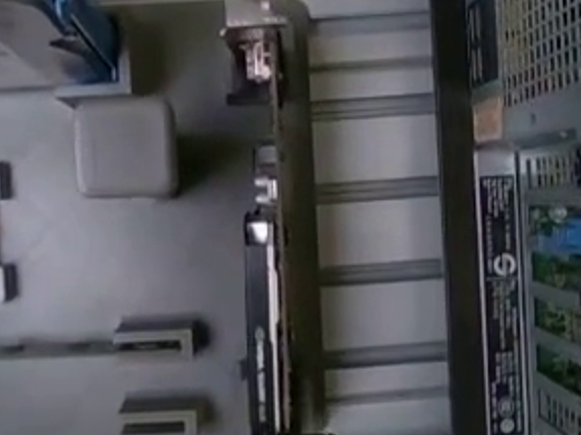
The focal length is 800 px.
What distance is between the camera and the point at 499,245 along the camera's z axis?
36.6 centimetres

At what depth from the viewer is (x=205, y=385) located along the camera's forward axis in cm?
37.1

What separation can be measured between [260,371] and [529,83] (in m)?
0.14

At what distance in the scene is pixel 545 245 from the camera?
1.099ft

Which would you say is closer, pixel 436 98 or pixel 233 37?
pixel 233 37

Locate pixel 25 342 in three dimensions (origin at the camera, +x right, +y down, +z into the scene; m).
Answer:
(-0.123, 0.058, 0.364)

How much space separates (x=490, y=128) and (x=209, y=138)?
4.90 inches

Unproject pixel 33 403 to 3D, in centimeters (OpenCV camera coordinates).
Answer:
(-12.0, 8.7, 36.6)

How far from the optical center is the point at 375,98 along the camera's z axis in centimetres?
38.0

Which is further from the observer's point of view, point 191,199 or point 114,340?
point 191,199

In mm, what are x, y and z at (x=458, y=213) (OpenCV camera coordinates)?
(75, -2, 366)

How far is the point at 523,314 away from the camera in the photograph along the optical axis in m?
0.37

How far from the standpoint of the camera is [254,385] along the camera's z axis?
0.30 meters

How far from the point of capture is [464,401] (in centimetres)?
37.0

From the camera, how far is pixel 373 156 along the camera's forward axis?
381 millimetres

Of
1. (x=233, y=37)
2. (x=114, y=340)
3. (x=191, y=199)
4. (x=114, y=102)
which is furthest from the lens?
(x=191, y=199)

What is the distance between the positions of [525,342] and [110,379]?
0.19 meters

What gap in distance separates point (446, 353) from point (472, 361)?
0.061ft

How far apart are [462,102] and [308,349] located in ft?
0.43

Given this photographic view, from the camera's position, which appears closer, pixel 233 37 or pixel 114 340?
pixel 233 37

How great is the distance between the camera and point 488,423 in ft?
1.21

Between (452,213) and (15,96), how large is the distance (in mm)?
207

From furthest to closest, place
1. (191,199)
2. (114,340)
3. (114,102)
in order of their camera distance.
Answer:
(191,199), (114,340), (114,102)
